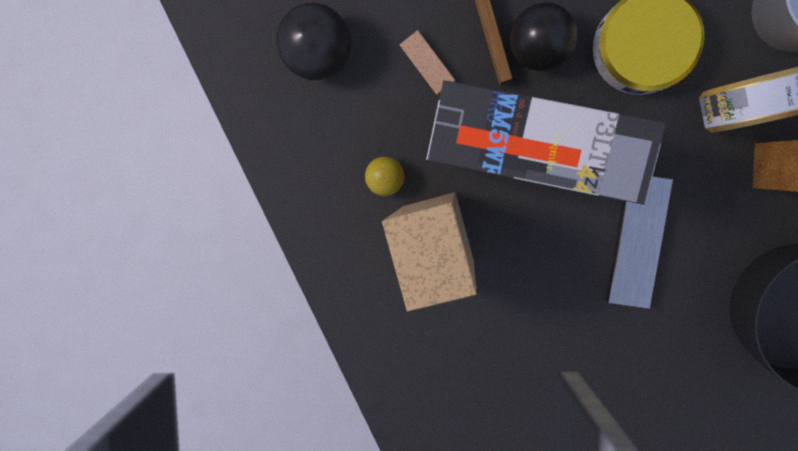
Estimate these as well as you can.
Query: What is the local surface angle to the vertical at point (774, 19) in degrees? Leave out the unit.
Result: 2
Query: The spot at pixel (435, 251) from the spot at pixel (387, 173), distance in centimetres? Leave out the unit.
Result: 13
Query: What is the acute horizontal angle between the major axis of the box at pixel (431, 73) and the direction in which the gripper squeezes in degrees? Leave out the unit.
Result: 53
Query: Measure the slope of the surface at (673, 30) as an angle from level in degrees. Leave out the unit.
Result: 0
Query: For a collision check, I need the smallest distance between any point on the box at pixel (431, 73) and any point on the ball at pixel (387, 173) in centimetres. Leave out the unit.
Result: 7
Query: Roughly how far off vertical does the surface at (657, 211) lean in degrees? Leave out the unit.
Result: 90
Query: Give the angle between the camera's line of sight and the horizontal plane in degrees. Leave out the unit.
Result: 81
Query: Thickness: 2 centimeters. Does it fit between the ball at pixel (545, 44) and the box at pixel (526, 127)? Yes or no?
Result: yes
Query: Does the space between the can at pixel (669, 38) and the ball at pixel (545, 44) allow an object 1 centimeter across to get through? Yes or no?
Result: yes
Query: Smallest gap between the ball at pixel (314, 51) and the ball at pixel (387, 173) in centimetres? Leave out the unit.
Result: 8
